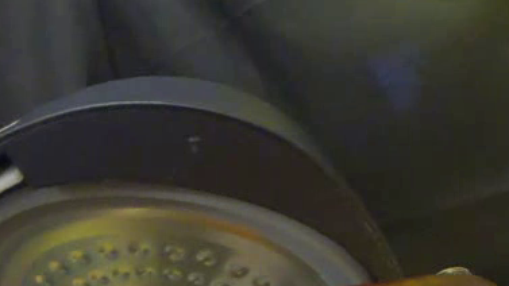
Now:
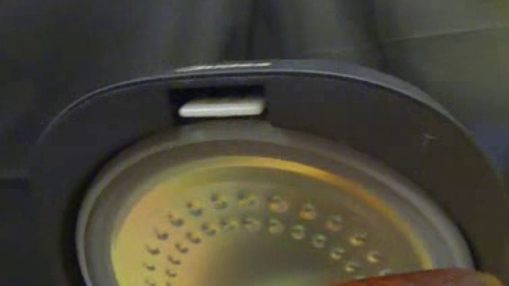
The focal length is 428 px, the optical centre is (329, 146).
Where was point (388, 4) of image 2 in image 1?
out of view
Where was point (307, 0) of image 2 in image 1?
[149, 0]
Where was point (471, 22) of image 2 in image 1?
out of view
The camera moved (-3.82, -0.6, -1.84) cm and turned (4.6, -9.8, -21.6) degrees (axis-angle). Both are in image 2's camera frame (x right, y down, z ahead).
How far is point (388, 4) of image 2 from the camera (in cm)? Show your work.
In image 1: out of view, so can't triangulate
Depth by eye ≈ 64.0 cm
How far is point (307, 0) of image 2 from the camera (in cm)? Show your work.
In image 1: (149, 0)
Lens distortion: too large to triangulate
Depth by eye ≈ 71.8 cm
